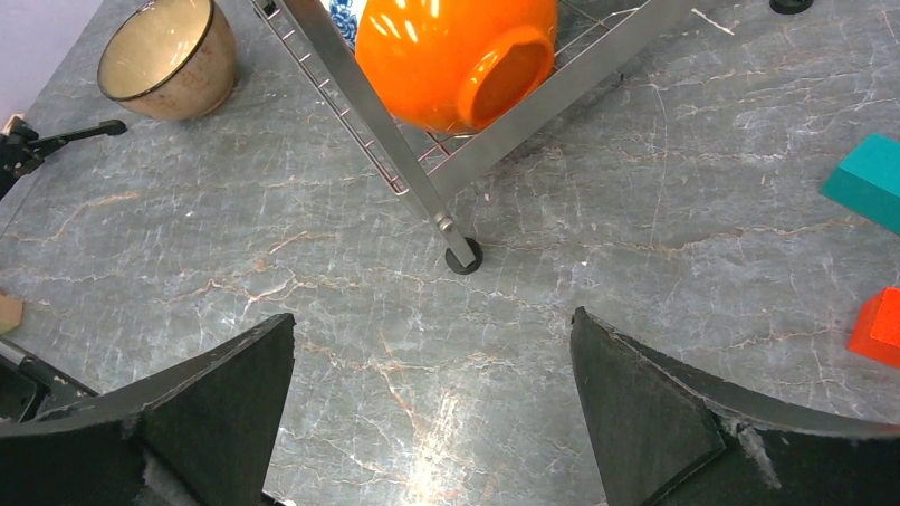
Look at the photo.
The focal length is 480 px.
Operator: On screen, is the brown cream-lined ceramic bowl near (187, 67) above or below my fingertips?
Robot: Above
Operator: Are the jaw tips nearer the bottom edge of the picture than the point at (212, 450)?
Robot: No
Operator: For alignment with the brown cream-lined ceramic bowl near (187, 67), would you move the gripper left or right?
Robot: Left
